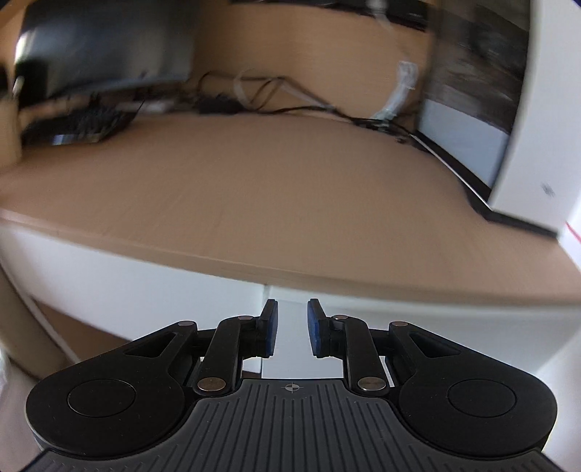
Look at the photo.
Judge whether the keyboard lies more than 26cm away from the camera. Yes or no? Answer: Yes
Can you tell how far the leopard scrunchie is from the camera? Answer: I can't see the leopard scrunchie here.
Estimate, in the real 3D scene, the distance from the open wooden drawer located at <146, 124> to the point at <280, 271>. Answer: I don't see any open wooden drawer in this image.
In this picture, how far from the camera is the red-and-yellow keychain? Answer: This photo doesn't show any red-and-yellow keychain.
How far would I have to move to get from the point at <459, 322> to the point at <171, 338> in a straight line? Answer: 23.0cm
